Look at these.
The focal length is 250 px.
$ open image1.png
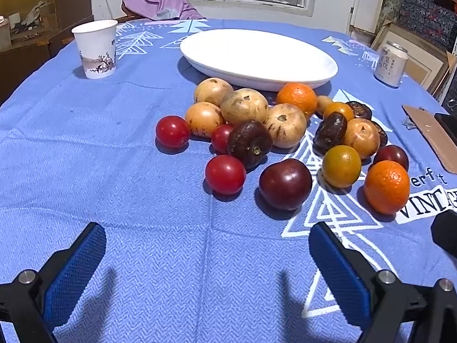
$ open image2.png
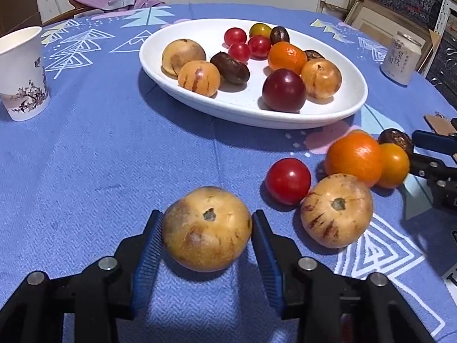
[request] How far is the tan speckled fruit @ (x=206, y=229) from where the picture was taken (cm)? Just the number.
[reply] 10.1
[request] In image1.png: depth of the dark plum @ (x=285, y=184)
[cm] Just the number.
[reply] 16.5
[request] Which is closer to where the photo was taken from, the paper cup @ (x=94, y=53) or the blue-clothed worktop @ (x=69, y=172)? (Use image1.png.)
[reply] blue-clothed worktop
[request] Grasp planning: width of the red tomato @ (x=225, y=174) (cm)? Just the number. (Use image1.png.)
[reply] 3.1
